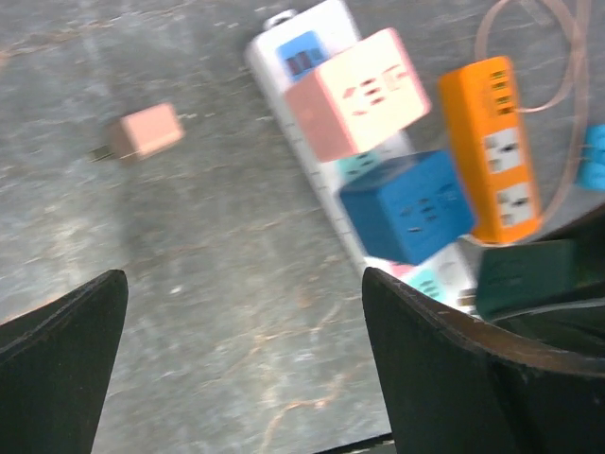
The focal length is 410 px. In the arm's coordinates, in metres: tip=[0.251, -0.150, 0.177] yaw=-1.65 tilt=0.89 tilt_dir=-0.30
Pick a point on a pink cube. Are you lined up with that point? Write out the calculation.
Pink cube: at (357, 99)
Spot straight below the gripper: (187, 248)
Offset right in the picture: about 0.092 m
Offset up in the picture: about 0.094 m
Picture right, in the arm's axes = (cos(yaw), sin(yaw)) = (cos(-1.65), sin(-1.65)) = (-0.079, -0.997)
Picture up, in the arm's axes = (-sin(yaw), cos(yaw)) = (0.997, -0.079)
Move = offset right * picture right + offset up * picture up = 0.092 * (-0.079, -0.997) + 0.094 * (0.997, -0.079) = (0.086, -0.099) m
New position = tip + move = (0.251, -0.150) + (0.086, -0.099) = (0.337, -0.249) m
Length of the move = sqrt(0.086^2 + (-0.099)^2) = 0.131 m
Lined up (within 0.02 m)? 0.131 >= 0.02, so no
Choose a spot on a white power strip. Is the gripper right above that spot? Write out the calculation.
White power strip: at (440, 276)
Spot straight below the gripper: (187, 248)
Offset right in the picture: about 0.209 m
Offset up in the picture: about -0.027 m
Picture right, in the arm's axes = (cos(yaw), sin(yaw)) = (cos(-1.65), sin(-1.65)) = (-0.079, -0.997)
Picture up, in the arm's axes = (-sin(yaw), cos(yaw)) = (0.997, -0.079)
Move = offset right * picture right + offset up * picture up = 0.209 * (-0.079, -0.997) + (-0.027) * (0.997, -0.079) = (-0.043, -0.206) m
New position = tip + move = (0.251, -0.150) + (-0.043, -0.206) = (0.208, -0.356) m
Length of the move = sqrt((-0.043)^2 + (-0.206)^2) = 0.210 m
Lined up (within 0.02 m)? 0.210 >= 0.02, so no
